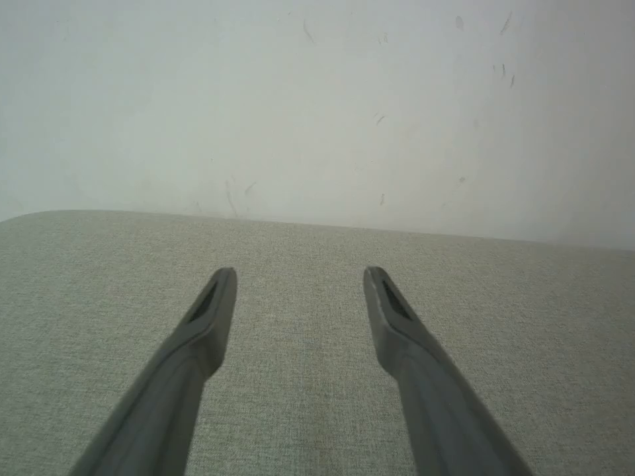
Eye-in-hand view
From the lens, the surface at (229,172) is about 542 millimeters away.
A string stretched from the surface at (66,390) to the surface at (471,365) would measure 267 millimeters.
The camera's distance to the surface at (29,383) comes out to 200 millimeters.
